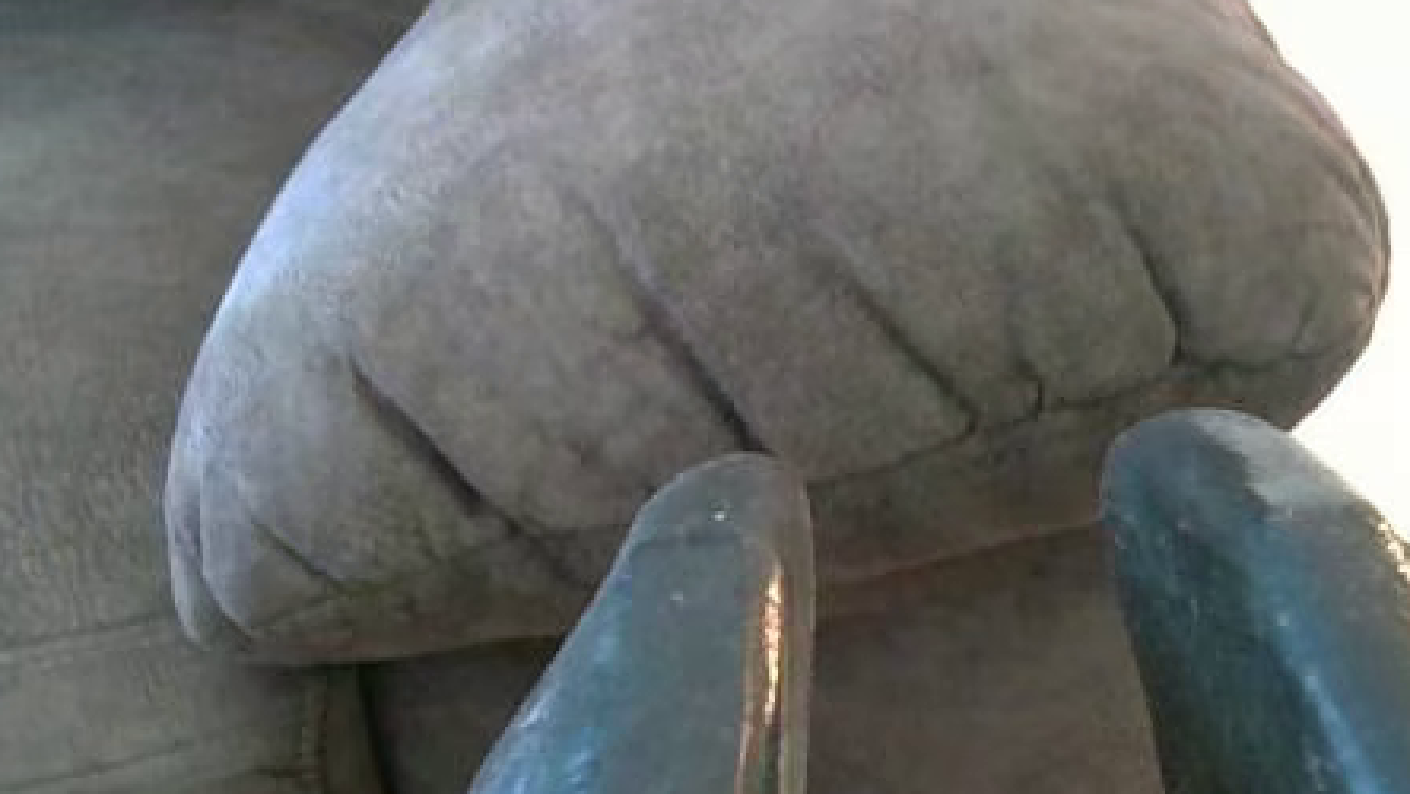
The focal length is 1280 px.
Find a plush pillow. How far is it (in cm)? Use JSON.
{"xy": [830, 128], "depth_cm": 22.8}
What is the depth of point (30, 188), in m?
0.413
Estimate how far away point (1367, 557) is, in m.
0.070
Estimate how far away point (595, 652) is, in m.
0.069
